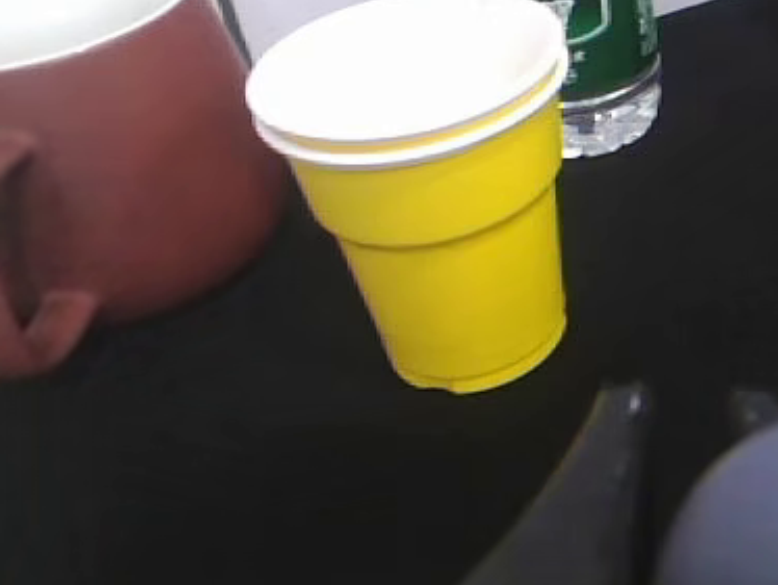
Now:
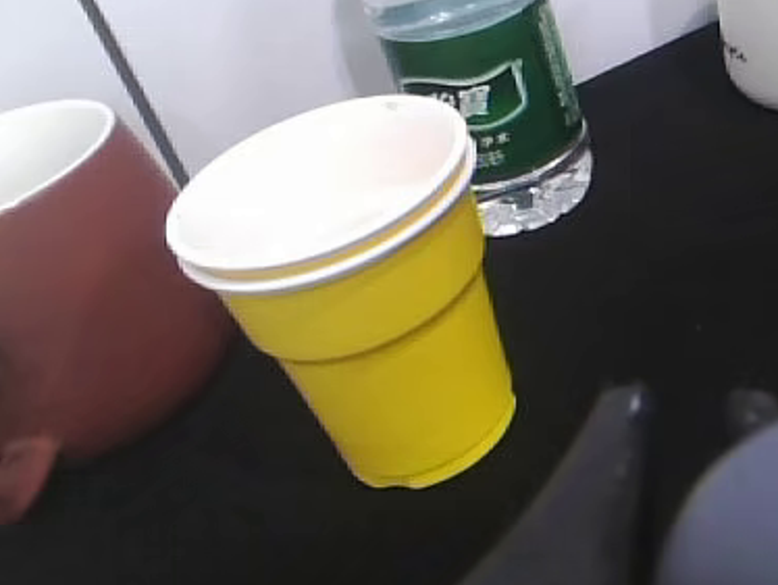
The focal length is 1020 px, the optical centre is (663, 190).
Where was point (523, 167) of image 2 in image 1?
[592, 91]
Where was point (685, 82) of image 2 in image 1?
[764, 29]
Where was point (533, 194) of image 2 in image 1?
[596, 121]
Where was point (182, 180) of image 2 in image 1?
[245, 55]
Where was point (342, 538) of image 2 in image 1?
[378, 431]
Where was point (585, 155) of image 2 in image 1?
[653, 89]
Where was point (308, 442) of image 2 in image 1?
[350, 333]
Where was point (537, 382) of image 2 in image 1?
[589, 306]
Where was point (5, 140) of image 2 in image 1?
out of view
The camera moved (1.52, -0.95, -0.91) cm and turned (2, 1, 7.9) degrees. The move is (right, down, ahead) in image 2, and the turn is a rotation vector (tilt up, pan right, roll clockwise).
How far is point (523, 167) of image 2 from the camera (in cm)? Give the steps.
Same point in image 1: (592, 91)
Lens distortion: small
Corrected for the turn = (592, 91) rotated by (-2, -1, -7.9) degrees = (564, 139)
Disparity in x = 564 − 523 = 41 px
Pixels from centre = 564 − 663 = -99 px
Depth = (focal length × move right − pixels from centre × move ahead) ÷ disparity = (1020 × 1.52 − (-99) × (-0.91)) ÷ 41 = (1550.4 − 90.09) ÷ 41 = 1460.31 ÷ 41 = 35.6 cm
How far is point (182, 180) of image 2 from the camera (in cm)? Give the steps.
Same point in image 1: (245, 55)
Lens distortion: small
Corrected for the turn = (245, 55) rotated by (-2, -1, -7.9) degrees = (213, 150)
Disparity in x = 213 − 182 = 31 px
Pixels from centre = 213 − 663 = -450 px
Depth = (focal length × move right − pixels from centre × move ahead) ÷ disparity = (1020 × 1.52 − (-450) × (-0.91)) ÷ 31 = (1550.4 − 409.5) ÷ 31 = 1140.9 ÷ 31 = 36.8 cm
